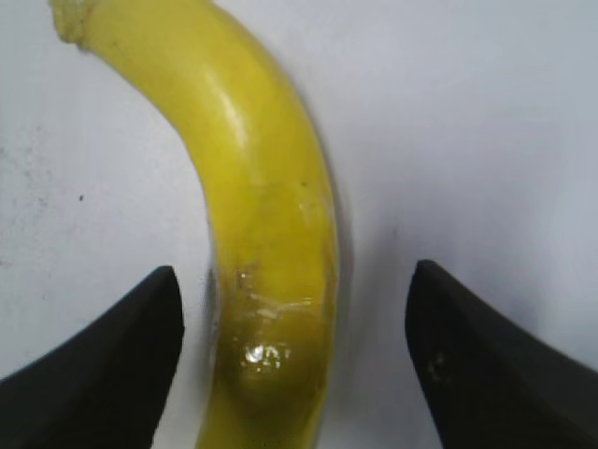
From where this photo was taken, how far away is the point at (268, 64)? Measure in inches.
4.5 in
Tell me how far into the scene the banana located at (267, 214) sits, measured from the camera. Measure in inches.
4.3 in
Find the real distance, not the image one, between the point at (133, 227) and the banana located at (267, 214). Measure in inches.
2.1 in
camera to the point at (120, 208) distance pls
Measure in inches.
5.5 in
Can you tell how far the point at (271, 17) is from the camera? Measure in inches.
5.4 in
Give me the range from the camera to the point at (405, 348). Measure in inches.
5.8 in
